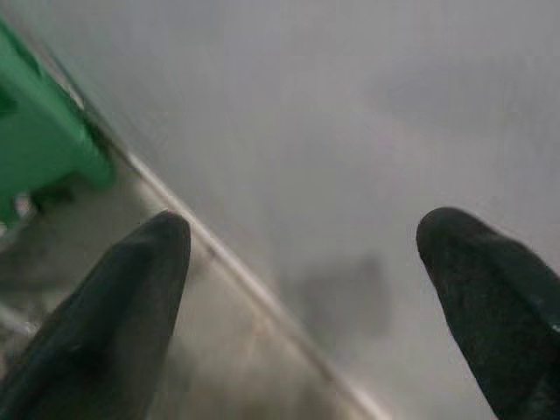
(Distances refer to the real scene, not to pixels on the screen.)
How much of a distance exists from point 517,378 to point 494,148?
80mm

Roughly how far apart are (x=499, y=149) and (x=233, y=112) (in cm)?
20.0

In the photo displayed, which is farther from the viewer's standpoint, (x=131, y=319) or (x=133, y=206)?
(x=133, y=206)

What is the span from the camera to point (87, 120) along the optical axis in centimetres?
90.3

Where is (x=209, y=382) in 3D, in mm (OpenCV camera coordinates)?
(-141, 363, 729)

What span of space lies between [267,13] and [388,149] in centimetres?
8.7

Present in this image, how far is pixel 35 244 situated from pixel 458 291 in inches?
45.04

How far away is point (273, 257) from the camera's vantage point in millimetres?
481

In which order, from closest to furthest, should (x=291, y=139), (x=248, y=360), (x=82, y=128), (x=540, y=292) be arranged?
(x=540, y=292), (x=291, y=139), (x=248, y=360), (x=82, y=128)

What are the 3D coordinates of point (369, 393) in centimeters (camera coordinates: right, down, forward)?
(13.8, 27.9, 52.8)

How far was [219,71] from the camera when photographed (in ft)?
0.815

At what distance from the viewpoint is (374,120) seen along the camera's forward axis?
0.513 ft

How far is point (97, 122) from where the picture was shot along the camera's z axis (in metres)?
0.892

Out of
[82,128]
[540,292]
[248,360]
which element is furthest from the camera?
[82,128]

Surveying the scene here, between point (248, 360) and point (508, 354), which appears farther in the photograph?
point (248, 360)

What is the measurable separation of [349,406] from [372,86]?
25.80 inches

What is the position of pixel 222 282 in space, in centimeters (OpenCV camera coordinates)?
(-13.1, 17.8, 84.2)

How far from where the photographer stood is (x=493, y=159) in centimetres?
12.1

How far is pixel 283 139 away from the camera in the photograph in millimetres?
236

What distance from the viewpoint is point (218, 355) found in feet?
2.462

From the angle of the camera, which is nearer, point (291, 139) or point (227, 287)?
point (291, 139)

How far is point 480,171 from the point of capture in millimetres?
127

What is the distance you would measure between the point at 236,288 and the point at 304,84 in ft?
2.307
